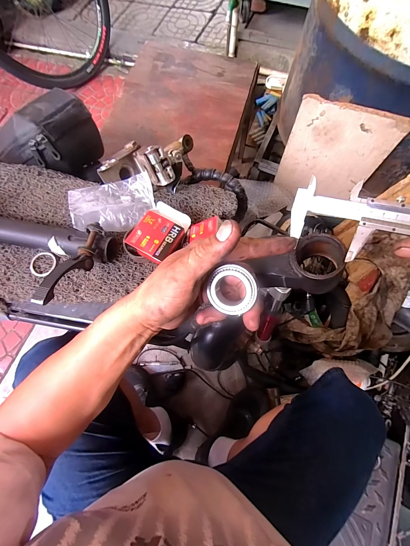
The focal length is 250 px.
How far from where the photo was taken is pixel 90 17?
139.1cm

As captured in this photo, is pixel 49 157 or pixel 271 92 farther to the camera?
pixel 271 92

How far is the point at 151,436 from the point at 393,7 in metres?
0.98

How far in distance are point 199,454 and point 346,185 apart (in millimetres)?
883

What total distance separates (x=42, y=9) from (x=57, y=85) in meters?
0.27

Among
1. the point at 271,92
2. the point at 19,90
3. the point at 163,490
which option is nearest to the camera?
the point at 163,490

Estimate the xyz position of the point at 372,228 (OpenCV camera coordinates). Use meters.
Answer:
(0.151, -0.041, 0.224)

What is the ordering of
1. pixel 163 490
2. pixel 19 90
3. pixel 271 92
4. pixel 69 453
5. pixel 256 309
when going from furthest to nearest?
pixel 19 90, pixel 271 92, pixel 69 453, pixel 163 490, pixel 256 309

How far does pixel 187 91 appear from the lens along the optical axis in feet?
2.23

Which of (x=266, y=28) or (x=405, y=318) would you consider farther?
(x=266, y=28)

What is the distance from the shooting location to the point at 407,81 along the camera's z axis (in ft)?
1.52

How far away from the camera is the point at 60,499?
399 mm

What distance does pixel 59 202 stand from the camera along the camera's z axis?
1.240 feet

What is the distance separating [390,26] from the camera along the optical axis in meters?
0.43

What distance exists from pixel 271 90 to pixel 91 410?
1286 millimetres

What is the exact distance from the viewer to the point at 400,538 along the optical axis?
2.044 ft

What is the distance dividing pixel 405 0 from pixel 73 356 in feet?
2.33

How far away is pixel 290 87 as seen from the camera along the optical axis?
2.320 ft

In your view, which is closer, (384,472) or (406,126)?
(406,126)

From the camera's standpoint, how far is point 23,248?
1.148ft

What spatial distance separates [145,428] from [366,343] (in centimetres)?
66.3

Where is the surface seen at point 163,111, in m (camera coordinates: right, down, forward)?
(-0.109, -0.428, 0.658)

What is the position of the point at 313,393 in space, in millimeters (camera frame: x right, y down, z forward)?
(199, 221, 455)
